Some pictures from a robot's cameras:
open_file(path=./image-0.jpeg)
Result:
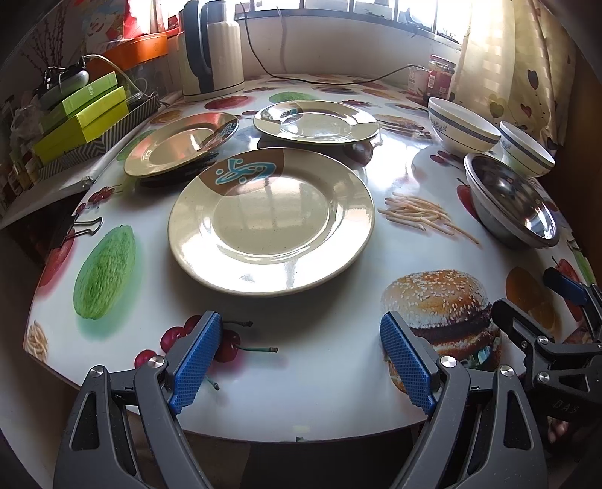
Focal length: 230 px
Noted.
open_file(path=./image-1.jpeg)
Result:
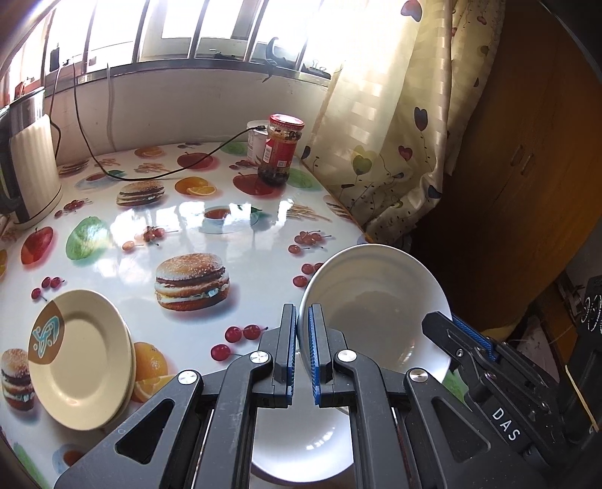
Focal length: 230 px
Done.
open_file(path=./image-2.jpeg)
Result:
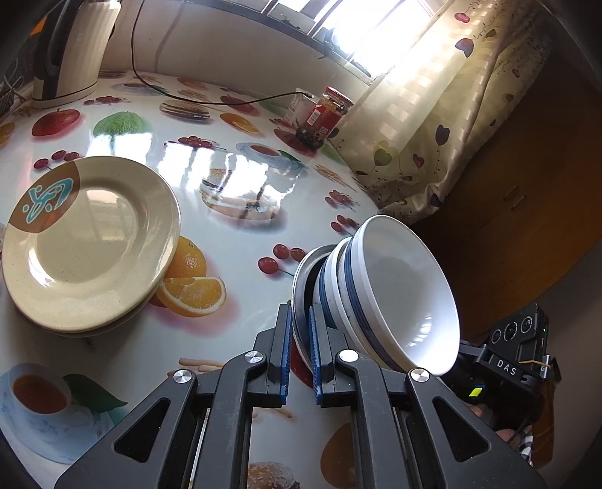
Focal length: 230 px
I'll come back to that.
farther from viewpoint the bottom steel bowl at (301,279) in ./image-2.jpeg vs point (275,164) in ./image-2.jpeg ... Point (275,164) in ./image-2.jpeg
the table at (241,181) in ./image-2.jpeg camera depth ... 10.5 inches
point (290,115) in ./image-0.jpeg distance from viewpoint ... 10.4 inches
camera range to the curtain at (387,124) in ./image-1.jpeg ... 18.1 inches
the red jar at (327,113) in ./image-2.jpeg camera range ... 15.6 inches
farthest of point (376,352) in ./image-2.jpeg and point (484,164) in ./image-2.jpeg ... Point (484,164) in ./image-2.jpeg
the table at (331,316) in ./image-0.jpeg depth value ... 4.8 inches
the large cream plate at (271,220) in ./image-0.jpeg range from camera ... 6.4 inches
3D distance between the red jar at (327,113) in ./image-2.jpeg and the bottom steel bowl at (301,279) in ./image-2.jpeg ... 15.4 inches
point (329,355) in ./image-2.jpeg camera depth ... 3.1 inches
